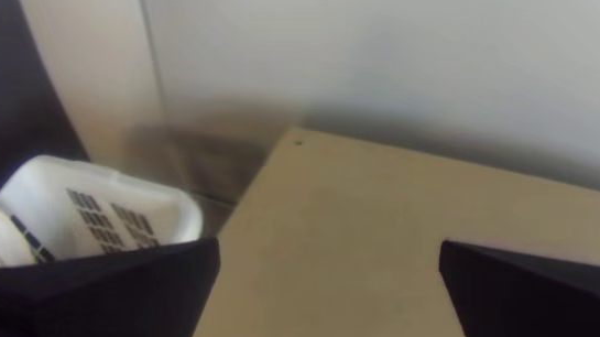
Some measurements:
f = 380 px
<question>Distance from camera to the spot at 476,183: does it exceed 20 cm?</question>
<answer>Yes.</answer>
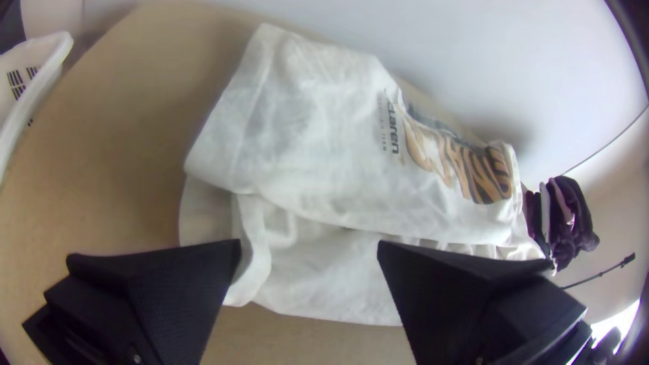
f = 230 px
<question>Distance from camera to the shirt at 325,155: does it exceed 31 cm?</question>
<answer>No.</answer>
